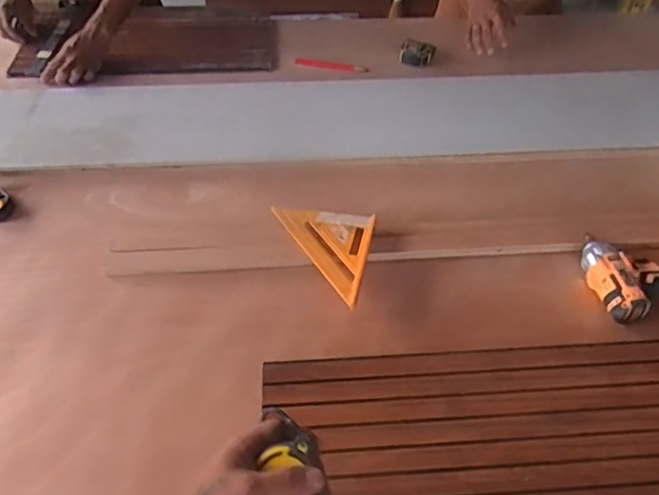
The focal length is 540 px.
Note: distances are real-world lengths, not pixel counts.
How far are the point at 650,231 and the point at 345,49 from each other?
82.8cm

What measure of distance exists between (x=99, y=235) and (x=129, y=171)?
164 mm

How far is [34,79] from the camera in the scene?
1164mm

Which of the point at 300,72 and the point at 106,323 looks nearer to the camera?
the point at 106,323

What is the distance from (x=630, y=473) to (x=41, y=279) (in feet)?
2.83

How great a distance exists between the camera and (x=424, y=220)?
90.6 centimetres

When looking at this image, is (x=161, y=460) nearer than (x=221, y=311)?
Yes

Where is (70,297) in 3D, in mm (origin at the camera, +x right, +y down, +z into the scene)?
(-393, 76, 815)

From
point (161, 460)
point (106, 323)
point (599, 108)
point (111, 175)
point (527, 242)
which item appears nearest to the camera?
point (161, 460)

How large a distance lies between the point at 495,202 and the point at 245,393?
1.779ft

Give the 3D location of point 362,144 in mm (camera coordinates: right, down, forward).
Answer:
(75, -236, 1225)

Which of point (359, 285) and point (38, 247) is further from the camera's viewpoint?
point (38, 247)

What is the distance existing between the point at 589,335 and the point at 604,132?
567 millimetres

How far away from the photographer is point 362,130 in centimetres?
121.1

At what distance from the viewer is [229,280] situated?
2.712ft

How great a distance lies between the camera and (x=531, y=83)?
114.4 cm

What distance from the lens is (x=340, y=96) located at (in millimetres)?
1179

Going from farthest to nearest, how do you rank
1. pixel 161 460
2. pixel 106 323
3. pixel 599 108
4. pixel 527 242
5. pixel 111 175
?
1. pixel 599 108
2. pixel 111 175
3. pixel 527 242
4. pixel 106 323
5. pixel 161 460

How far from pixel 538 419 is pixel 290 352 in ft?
1.09

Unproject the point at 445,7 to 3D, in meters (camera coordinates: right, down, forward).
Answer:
(0.368, -0.764, 1.703)

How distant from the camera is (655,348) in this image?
728 millimetres

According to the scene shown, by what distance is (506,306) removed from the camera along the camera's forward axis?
0.81m

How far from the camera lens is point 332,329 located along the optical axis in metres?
0.78
